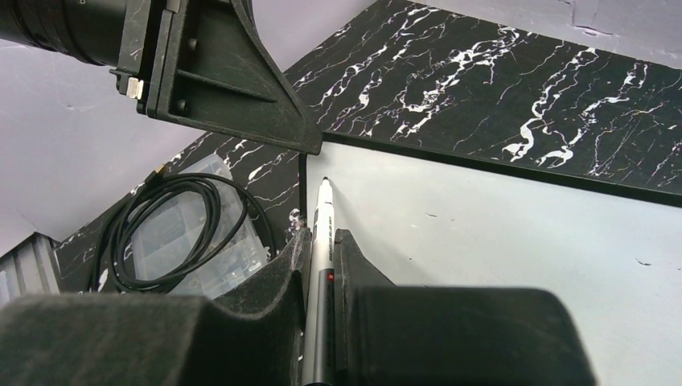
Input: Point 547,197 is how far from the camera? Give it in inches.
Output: 6.3 in
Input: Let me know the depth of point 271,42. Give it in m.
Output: 0.610 m
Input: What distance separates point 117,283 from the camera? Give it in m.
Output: 0.363 m
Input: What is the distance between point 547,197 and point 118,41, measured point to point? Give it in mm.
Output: 221 mm
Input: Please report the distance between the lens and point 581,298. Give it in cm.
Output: 16.4 cm
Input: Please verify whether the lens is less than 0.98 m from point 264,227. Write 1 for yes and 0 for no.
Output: 1
